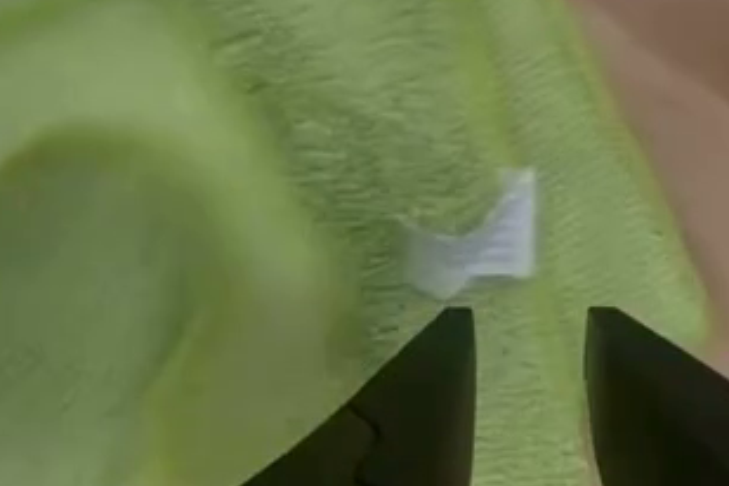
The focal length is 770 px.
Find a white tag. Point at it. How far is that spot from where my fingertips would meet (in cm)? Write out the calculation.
Where the fingertips would meet: pixel (544, 335), depth ≈ 10.9 cm
White tag: pixel (480, 239), depth ≈ 15.2 cm
Forward = object depth − fingertip depth = 15.2 − 10.9 = 4.3 cm
Right of the fingertips ≈ -0.8 cm
Down from the fingertips ≈ -1.2 cm
Straight-line distance = √(forward² + right² + down²) = √(4.3² + (-0.8)² + (-1.2)²) = 4.5 cm
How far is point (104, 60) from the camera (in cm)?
16.3
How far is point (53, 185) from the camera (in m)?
0.17
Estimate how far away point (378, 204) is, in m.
0.16
